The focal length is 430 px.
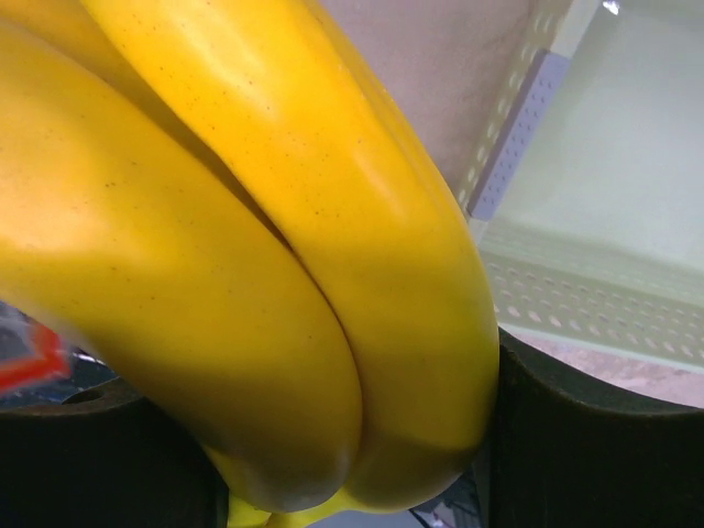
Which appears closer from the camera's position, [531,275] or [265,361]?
[265,361]

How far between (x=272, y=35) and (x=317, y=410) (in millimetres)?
56

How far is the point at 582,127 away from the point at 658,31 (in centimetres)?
6.2

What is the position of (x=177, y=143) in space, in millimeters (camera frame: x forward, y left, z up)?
(71, 30, 21)

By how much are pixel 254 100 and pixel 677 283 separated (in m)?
0.392

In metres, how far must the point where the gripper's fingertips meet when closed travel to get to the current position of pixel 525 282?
0.199

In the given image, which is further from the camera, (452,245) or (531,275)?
(531,275)

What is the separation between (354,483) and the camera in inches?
3.64

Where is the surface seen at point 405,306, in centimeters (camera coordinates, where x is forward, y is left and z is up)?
(8.1, -0.9, -0.7)

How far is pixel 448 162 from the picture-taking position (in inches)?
11.35

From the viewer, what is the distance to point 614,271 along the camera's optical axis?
338 millimetres

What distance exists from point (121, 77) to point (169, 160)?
0.060 feet

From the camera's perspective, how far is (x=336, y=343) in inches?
3.17

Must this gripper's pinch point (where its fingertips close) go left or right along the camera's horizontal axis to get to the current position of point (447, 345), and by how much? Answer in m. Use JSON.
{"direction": "right", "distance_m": 0.019}

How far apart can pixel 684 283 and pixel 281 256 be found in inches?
15.26

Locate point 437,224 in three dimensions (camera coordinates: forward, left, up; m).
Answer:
(0.079, -0.014, 0.008)

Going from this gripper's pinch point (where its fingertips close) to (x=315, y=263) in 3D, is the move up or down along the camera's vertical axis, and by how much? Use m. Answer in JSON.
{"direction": "up", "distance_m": 0.017}

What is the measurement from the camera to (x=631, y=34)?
0.247m

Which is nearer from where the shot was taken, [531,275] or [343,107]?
[343,107]

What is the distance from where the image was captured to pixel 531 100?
0.189 meters

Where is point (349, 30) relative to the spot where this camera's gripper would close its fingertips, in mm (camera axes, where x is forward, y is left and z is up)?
(94, 5, 152)

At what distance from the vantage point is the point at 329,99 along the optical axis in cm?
6.8

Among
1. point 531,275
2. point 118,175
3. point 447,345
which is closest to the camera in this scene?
point 118,175

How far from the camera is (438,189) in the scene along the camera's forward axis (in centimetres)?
8.1

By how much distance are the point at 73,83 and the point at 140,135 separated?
12mm

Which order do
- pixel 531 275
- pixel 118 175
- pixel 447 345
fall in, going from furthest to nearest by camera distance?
1. pixel 531 275
2. pixel 447 345
3. pixel 118 175

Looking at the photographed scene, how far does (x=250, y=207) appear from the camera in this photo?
0.075 meters
